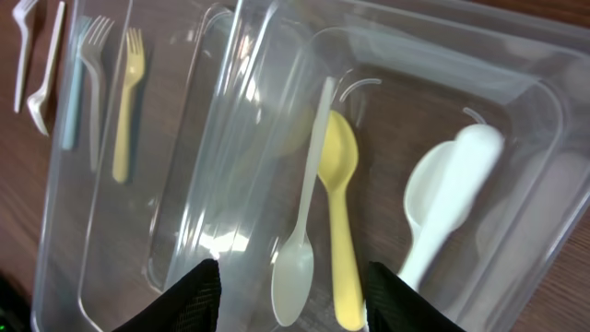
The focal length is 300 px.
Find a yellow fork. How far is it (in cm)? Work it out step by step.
Location: (135, 59)
Opposite edges: (122, 183), (137, 29)
Apparent size = sqrt((137 - 122)^2 + (183 - 29)^2) = 155 px
True size ≈ 16.1 cm
Distance from the camera = focal length * true size / apparent size = 300 * 16.1 / 155 = 31.2 cm
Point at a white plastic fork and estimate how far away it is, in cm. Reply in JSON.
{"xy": [23, 17], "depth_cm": 36.5}
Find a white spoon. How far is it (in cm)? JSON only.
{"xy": [454, 169], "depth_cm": 18.3}
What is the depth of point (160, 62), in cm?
28.9
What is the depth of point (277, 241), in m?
0.25
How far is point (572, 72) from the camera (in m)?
0.16
